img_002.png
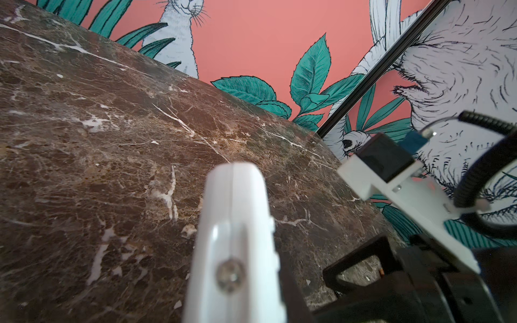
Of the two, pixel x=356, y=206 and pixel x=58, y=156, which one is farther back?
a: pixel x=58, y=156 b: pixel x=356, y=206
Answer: b: pixel x=356, y=206
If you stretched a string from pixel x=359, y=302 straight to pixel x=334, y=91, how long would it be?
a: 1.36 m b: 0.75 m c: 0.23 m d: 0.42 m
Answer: b: 0.75 m
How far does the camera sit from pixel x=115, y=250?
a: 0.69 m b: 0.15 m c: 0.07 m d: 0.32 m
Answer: b: 0.15 m
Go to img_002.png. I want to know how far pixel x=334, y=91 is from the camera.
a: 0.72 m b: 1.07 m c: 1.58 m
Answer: a: 0.72 m
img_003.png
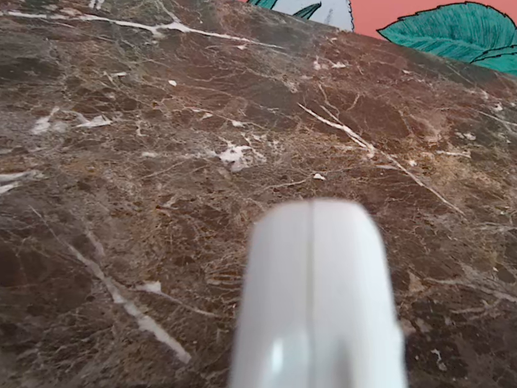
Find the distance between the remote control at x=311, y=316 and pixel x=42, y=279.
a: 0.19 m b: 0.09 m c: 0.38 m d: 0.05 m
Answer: a: 0.19 m
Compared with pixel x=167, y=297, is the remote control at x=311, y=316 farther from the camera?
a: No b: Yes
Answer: a: No
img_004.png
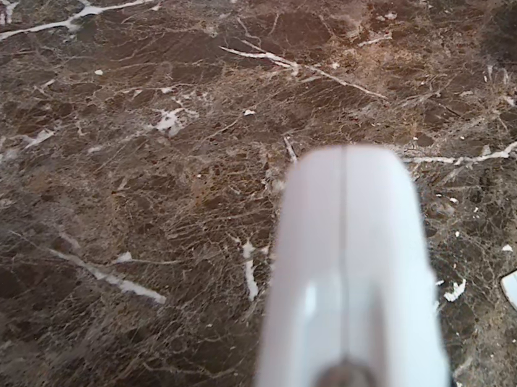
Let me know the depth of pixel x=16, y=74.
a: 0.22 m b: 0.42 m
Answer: b: 0.42 m
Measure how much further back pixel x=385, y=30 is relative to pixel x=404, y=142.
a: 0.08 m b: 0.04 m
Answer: a: 0.08 m
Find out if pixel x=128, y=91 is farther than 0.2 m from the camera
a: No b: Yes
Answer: b: Yes
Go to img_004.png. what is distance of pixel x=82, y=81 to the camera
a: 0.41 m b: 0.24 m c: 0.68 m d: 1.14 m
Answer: a: 0.41 m
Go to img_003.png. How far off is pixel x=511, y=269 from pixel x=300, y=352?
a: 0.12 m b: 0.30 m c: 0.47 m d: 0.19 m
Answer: b: 0.30 m
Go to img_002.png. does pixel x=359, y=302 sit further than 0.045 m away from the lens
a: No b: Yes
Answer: b: Yes
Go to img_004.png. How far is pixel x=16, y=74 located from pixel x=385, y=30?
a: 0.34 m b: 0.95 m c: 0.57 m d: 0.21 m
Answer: a: 0.34 m
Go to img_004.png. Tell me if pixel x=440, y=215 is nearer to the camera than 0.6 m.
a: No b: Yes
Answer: b: Yes
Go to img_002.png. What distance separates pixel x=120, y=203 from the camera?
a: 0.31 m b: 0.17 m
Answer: b: 0.17 m
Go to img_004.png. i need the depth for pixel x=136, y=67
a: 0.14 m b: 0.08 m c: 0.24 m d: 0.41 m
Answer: d: 0.41 m
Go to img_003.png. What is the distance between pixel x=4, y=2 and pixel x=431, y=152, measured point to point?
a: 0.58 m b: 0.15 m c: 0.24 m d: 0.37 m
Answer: d: 0.37 m
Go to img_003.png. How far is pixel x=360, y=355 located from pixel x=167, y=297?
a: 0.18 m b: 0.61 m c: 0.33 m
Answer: a: 0.18 m
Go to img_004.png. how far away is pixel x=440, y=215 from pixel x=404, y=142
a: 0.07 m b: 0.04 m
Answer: a: 0.07 m
